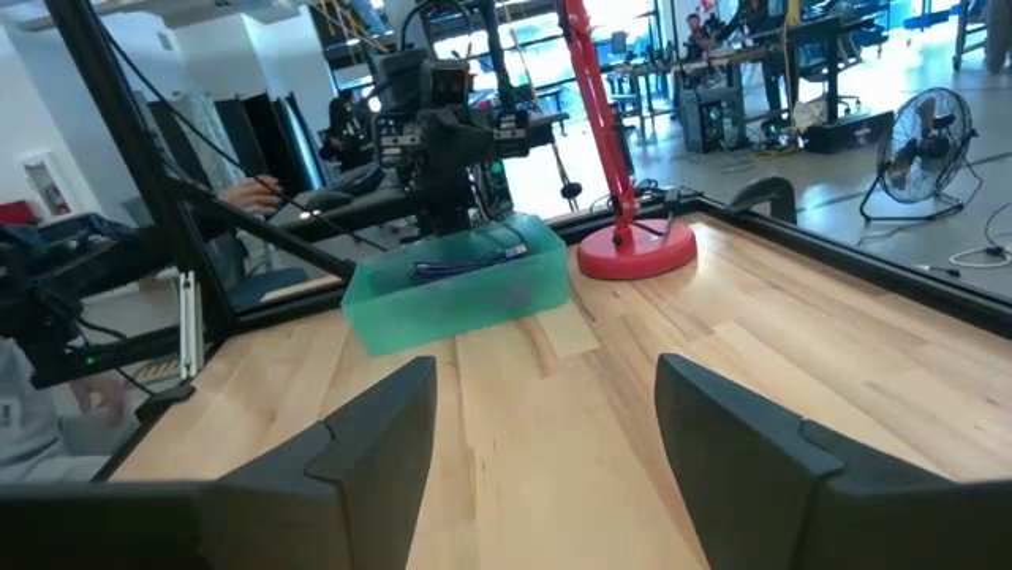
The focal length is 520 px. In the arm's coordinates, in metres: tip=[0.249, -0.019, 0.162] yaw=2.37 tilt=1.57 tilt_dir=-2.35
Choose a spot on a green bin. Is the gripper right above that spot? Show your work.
Green bin: at (460, 285)
Where the gripper would land: below the picture
Error right in the picture ≈ -0.083 m
Error up in the picture ≈ 0.425 m
Picture right, in the arm's axes = (cos(yaw), sin(yaw)) = (cos(2.37), sin(2.37)) = (-0.717, 0.697)
Picture up, in the arm's axes = (-sin(yaw), cos(yaw)) = (-0.697, -0.717)
Move = error right × picture right + error up × picture up = -0.083 × (-0.717, 0.697) + 0.425 × (-0.697, -0.717) = (-0.237, -0.363) m
Target = tip + move = (0.249, -0.019) + (-0.237, -0.363) = (0.012, -0.382) m
Distance to move = √((-0.237)² + (-0.363)²) = 0.434 m
Lined up (within 0.02 m)? 0.434 ≥ 0.02, so no
